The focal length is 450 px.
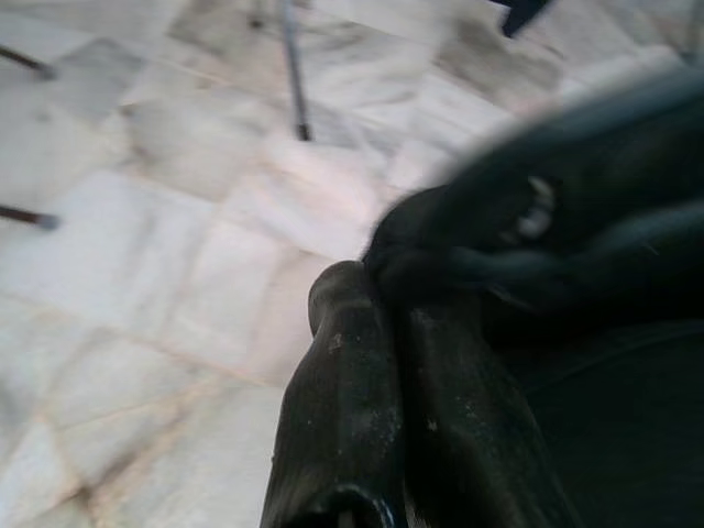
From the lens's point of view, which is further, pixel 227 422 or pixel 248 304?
pixel 248 304

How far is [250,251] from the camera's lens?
2.661 ft

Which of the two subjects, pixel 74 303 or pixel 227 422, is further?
pixel 74 303

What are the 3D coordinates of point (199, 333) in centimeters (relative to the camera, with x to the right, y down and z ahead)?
(-25.5, 11.7, 73.7)

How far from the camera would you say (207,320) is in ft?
2.455

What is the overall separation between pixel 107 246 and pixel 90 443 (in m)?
0.332

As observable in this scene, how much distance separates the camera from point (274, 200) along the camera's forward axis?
2.824 ft

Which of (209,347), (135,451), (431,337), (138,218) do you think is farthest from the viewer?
(138,218)

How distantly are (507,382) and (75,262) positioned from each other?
0.881m

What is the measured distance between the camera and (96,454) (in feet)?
2.083

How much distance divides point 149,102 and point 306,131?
33.8cm

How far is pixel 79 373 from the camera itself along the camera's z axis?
0.691 m

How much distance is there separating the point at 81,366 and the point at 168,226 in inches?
10.75

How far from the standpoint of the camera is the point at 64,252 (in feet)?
2.585

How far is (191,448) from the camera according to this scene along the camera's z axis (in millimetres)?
650

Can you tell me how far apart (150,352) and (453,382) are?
0.749m

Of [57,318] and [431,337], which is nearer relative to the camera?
[431,337]

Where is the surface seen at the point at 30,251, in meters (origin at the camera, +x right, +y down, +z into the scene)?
(-0.571, -0.019, 0.787)

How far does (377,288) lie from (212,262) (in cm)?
76.3

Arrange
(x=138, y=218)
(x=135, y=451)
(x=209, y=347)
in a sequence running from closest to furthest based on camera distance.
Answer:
(x=135, y=451) < (x=209, y=347) < (x=138, y=218)

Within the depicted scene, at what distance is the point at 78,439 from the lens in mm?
643

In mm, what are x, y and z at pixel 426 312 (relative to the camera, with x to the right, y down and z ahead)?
(11, 8, 70)

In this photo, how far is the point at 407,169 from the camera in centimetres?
92.1
